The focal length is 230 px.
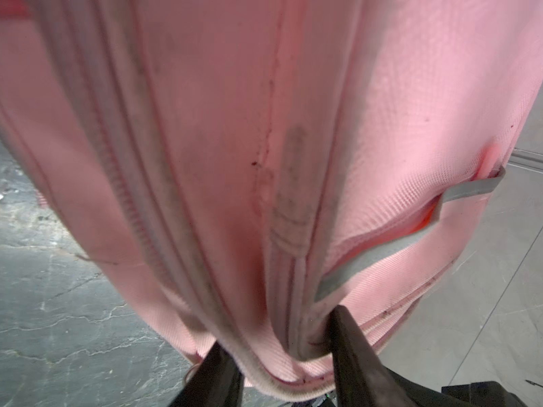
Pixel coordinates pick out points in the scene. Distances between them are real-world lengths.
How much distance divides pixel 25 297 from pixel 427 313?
846mm

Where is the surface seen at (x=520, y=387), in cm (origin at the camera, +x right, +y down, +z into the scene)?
(59.0, 40.7, 50.7)

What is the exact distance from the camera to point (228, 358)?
0.071m

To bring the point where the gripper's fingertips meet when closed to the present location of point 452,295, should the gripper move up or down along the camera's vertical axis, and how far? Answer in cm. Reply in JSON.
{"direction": "down", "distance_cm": 20.6}

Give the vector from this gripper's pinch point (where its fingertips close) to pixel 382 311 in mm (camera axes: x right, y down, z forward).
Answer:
(57, 11, 31)

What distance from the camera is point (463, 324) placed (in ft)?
1.984

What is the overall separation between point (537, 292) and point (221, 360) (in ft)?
2.780

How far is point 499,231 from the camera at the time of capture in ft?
1.999

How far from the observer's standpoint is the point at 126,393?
19.2 centimetres

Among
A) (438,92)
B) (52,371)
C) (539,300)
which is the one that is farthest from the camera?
(539,300)

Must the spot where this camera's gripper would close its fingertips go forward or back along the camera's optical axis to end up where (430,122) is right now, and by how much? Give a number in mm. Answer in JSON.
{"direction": "back", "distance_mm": 29}

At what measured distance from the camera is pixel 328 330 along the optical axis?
0.080 m

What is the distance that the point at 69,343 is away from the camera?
150 millimetres

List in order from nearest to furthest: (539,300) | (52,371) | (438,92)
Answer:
(438,92) < (52,371) < (539,300)

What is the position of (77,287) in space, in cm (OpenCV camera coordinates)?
(-10.8, 4.4, 13.9)

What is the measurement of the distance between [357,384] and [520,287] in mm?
821

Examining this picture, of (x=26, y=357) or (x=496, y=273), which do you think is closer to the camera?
(x=26, y=357)

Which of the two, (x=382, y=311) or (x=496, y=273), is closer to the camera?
(x=382, y=311)

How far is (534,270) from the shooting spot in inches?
21.43

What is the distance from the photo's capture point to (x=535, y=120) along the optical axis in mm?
496

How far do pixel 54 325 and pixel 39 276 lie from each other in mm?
33

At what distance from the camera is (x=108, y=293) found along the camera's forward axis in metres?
0.150

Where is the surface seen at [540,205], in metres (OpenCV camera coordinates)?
(0.745, 0.005, 0.568)

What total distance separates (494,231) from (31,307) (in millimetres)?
918

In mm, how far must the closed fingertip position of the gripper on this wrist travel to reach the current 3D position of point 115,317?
127

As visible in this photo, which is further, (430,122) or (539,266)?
(539,266)

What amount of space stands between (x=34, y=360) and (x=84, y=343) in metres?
0.021
